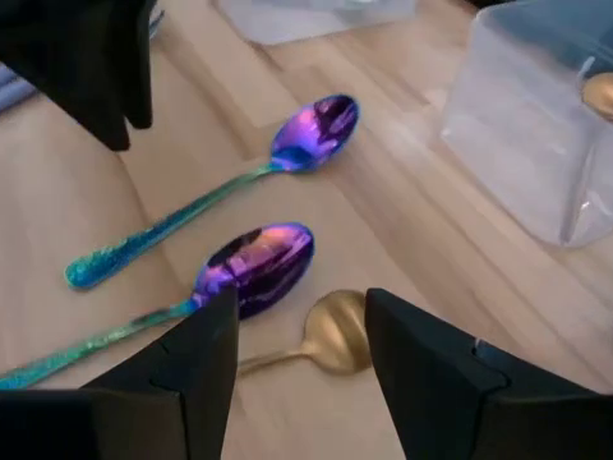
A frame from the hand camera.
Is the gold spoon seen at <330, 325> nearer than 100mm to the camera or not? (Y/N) N.
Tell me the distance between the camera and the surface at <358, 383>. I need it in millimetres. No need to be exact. 195mm, roughly.
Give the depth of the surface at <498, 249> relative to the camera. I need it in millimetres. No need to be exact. Close to 256mm.
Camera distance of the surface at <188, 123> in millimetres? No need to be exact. Approximately 283mm.
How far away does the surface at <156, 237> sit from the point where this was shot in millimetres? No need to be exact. Roughly 223mm.
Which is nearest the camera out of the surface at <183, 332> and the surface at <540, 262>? The surface at <183, 332> is closest.
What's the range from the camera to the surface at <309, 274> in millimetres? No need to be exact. Depth: 226mm.
